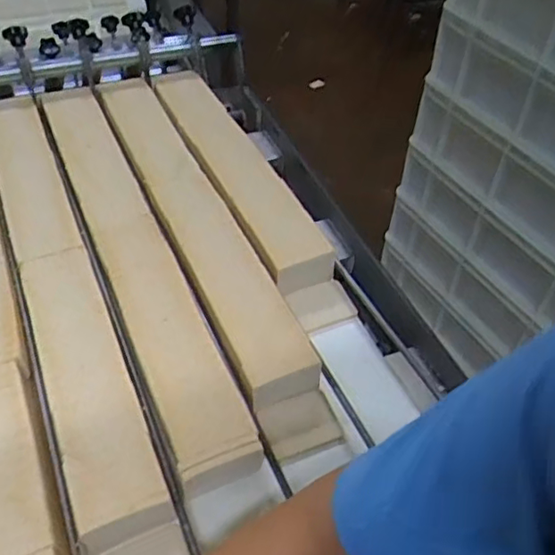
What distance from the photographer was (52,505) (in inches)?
19.04

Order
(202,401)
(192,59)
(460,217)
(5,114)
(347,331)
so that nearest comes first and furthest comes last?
(202,401), (347,331), (5,114), (192,59), (460,217)

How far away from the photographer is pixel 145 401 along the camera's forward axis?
55.4 cm

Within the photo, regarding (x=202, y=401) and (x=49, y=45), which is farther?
(x=49, y=45)

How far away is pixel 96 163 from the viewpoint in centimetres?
76.9

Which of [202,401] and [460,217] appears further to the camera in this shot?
[460,217]

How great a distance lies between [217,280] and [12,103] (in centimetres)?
49.8

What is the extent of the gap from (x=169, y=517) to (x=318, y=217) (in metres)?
0.473

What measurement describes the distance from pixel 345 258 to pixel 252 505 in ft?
1.183

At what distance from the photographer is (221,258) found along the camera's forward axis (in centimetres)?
65.9

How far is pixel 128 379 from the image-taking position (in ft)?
1.847

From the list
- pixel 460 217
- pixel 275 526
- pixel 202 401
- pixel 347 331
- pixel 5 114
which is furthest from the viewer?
pixel 460 217

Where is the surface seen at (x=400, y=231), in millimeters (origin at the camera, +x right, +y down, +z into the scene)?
(293, -110, 1397)

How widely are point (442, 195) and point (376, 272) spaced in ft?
1.719

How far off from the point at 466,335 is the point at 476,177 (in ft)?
1.137

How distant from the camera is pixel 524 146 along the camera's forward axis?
1017 millimetres

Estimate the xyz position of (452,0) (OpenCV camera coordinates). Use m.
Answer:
(0.335, -0.529, 1.116)

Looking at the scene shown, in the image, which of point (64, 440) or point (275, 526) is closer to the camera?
point (275, 526)

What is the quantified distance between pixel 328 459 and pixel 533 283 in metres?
0.686

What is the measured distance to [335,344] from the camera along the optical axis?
0.678m

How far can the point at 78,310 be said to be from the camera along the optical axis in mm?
615

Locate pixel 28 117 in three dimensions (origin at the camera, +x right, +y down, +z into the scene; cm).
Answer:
(-36.5, -23.4, 85.5)

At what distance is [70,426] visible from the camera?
526mm
